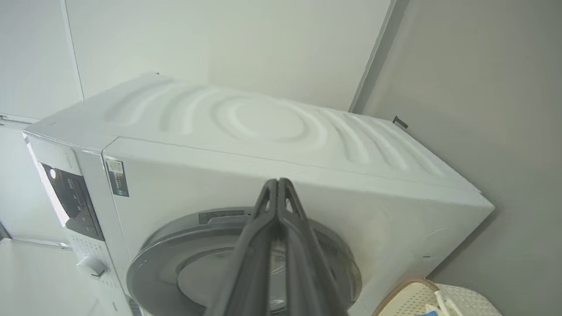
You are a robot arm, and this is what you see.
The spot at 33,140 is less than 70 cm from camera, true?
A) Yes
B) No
A)
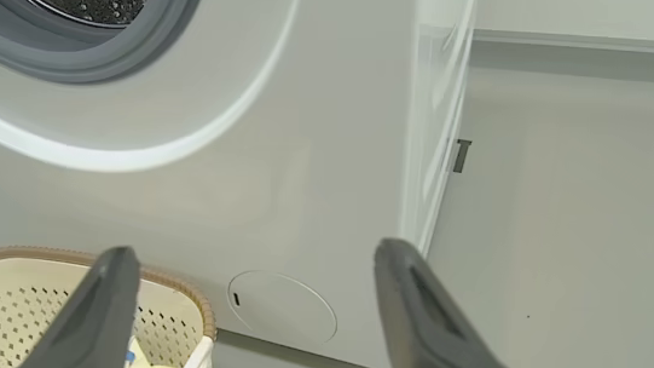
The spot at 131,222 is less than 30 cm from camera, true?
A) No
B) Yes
A)
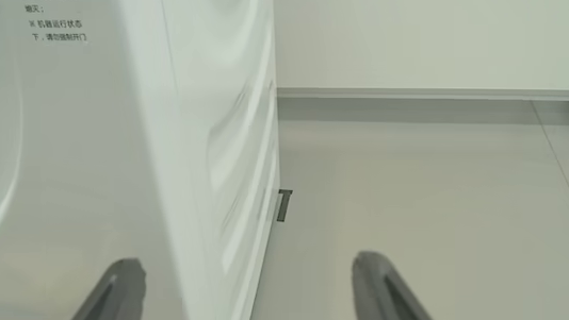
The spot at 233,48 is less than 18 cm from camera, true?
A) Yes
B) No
B)
